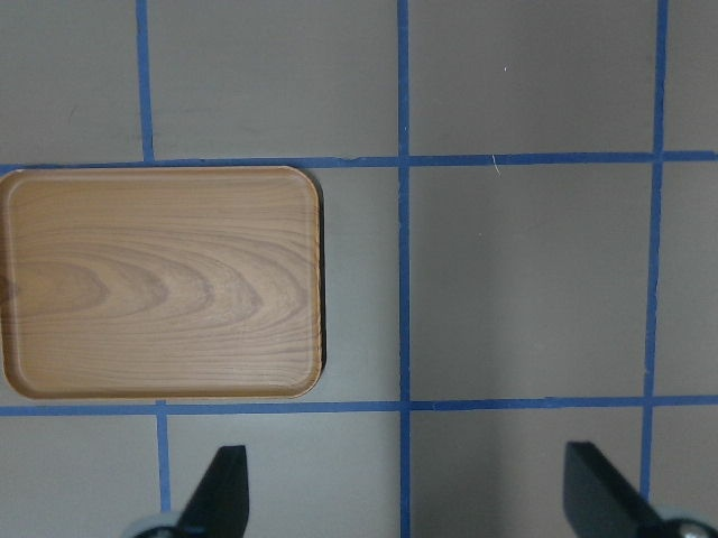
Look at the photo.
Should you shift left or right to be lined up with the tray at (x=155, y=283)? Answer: Left, as far as I can tell.
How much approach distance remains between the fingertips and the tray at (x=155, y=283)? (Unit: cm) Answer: The tray at (x=155, y=283) is 34.7 centimetres ahead.
